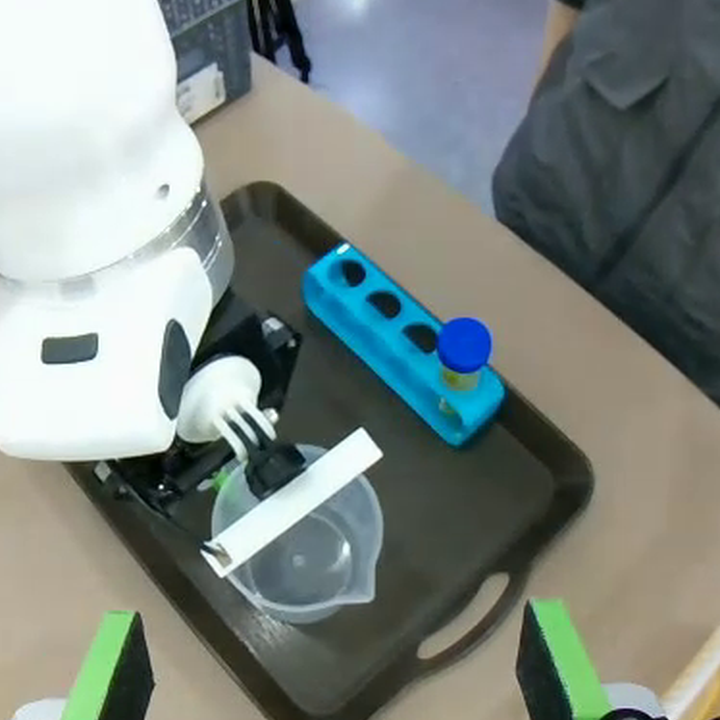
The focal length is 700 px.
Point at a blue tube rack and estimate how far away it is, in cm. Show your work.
Position in the image: (385, 328)
Edges: (318, 260), (485, 422)
Size in the image = √((485 − 318)² + (422 − 260)²) = 233 px
True size ≈ 17.3 cm
Distance = focal length × true size ÷ size in the image = 700 × 17.3 ÷ 233 = 52.0 cm
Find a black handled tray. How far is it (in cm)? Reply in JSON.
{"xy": [470, 514], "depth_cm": 49.6}
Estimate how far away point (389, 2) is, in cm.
206.5
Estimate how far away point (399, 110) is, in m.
1.858
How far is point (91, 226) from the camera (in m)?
0.204
